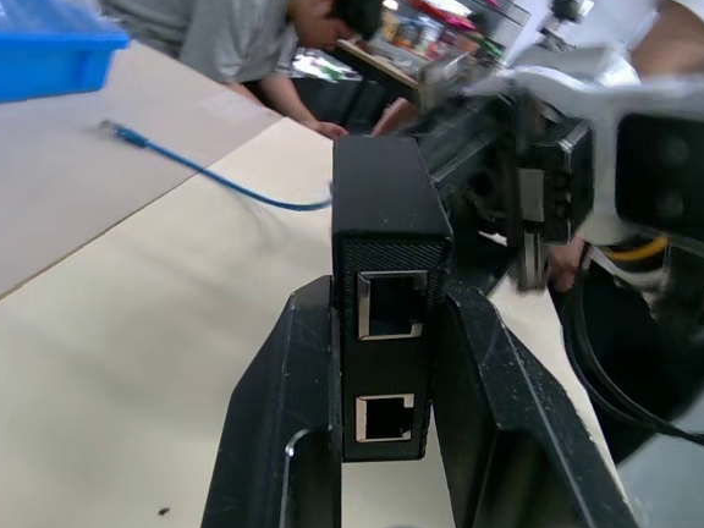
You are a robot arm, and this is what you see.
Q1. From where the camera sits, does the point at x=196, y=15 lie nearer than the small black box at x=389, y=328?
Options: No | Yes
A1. No

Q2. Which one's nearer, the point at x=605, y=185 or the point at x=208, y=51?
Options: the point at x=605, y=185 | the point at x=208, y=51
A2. the point at x=605, y=185

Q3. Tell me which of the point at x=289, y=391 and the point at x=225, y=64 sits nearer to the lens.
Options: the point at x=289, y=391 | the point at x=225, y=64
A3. the point at x=289, y=391

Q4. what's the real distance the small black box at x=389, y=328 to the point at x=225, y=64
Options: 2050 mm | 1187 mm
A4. 1187 mm

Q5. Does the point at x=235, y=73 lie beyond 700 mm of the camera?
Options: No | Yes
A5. Yes

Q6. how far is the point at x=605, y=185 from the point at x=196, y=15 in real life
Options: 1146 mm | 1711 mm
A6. 1146 mm

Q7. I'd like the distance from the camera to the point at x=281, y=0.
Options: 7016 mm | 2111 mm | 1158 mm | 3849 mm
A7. 1158 mm

